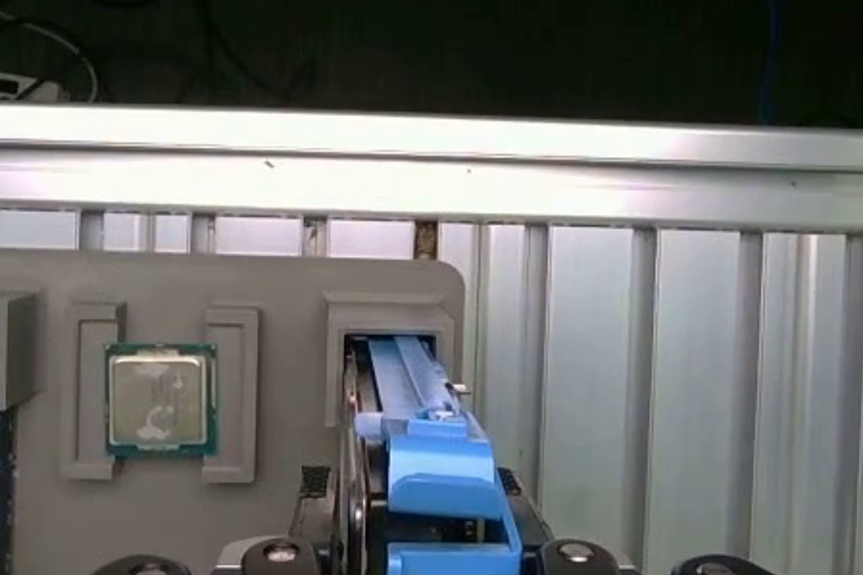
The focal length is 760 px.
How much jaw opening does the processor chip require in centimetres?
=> 3.5 cm
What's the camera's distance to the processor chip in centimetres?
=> 25.1 cm
